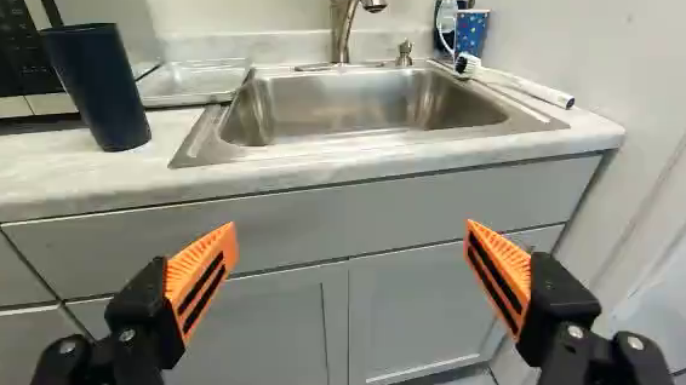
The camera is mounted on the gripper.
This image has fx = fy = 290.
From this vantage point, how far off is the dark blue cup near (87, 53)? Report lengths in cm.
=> 35.5cm
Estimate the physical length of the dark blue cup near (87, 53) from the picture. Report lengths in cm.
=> 16.9cm
